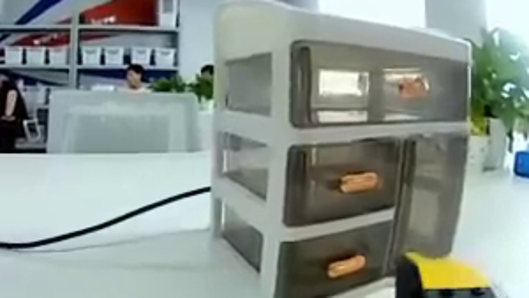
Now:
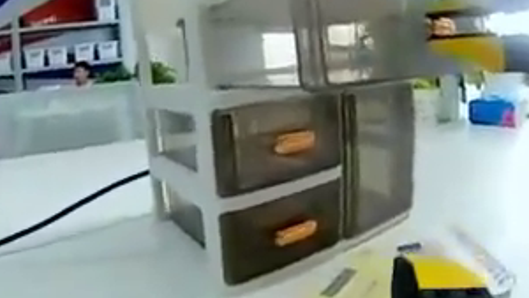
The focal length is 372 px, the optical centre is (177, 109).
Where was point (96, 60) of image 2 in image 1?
[151, 65]
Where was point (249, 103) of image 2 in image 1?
[323, 142]
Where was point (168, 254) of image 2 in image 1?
[222, 271]
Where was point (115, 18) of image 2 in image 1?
[175, 26]
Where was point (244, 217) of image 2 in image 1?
[302, 247]
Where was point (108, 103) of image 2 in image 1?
[162, 111]
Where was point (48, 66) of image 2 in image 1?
[103, 64]
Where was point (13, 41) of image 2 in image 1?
[71, 36]
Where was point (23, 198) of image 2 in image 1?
[77, 196]
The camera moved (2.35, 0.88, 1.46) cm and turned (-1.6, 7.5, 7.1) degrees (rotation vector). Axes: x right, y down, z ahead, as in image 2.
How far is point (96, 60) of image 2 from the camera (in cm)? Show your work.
Match in image 1: (151, 65)
Lens distortion: small
With the camera's turn undone = (151, 65) rotated by (1.6, -7.5, -7.1) degrees = (95, 60)
Disparity in x = 95 - 96 = -1 px, too small to triangulate
Depth by eye ≈ 493.6 cm
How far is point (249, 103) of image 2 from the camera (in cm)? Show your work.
Match in image 1: (323, 142)
Lens distortion: too large to triangulate
Depth by eye ≈ 24.2 cm
